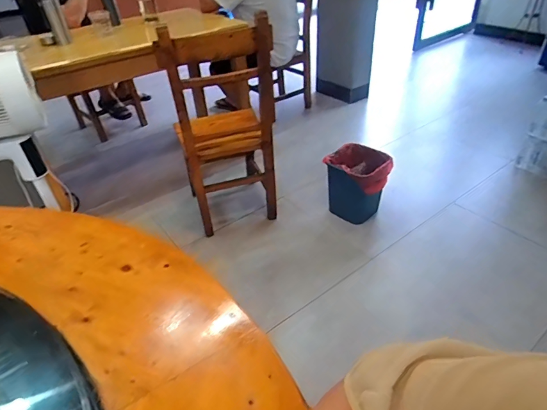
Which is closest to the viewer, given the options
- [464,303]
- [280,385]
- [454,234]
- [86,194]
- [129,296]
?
[280,385]

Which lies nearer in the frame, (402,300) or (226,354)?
(226,354)

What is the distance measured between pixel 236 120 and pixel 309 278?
2.552 feet

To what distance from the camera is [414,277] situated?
153.8 cm

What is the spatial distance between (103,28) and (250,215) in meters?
1.08

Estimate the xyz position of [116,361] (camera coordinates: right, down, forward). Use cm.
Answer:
(-19.8, 19.7, 46.3)

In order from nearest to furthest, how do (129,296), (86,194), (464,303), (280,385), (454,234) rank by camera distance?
(280,385) → (129,296) → (464,303) → (454,234) → (86,194)

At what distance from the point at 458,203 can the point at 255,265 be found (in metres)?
1.01

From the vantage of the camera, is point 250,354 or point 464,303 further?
point 464,303

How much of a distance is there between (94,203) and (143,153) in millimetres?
447

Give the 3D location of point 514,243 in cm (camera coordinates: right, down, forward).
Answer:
(101.7, 16.1, 155.7)

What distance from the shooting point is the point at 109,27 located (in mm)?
1680

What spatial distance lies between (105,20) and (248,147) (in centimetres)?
89.4

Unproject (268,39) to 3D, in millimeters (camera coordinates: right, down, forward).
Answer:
(-16, -543, 1208)

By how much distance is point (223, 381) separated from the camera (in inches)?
17.17

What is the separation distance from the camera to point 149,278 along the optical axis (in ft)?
1.88

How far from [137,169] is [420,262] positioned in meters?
1.75

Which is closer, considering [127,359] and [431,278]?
[127,359]

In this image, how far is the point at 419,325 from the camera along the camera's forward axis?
4.763ft

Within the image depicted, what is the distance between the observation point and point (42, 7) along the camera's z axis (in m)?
1.56

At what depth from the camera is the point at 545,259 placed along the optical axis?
58.17 inches

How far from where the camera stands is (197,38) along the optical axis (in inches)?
46.90

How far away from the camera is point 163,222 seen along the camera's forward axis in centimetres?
176.9
